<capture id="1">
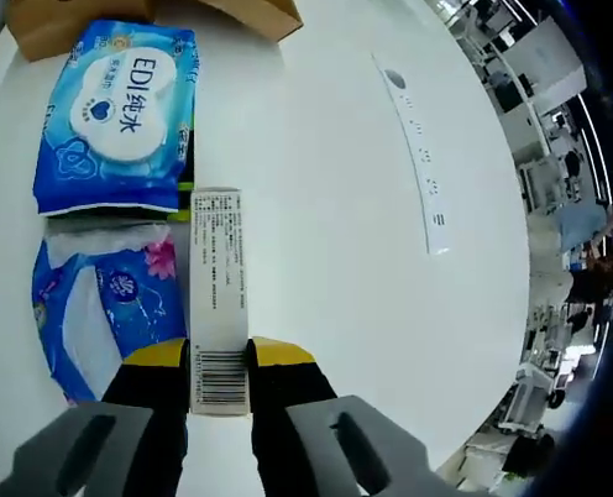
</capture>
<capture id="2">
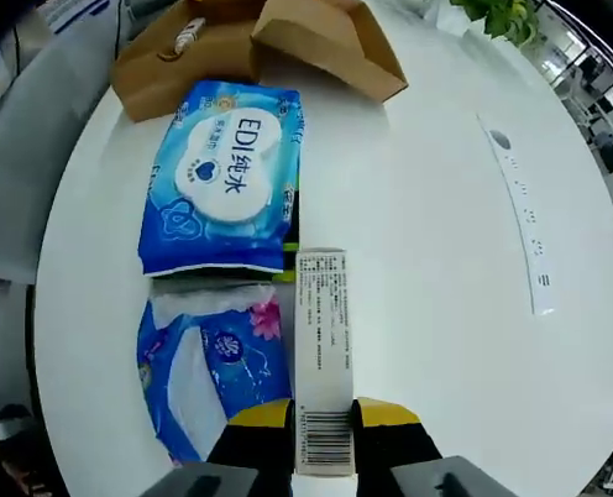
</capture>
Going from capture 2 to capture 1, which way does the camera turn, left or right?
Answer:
Right
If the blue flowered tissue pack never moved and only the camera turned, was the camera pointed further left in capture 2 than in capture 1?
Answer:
Yes
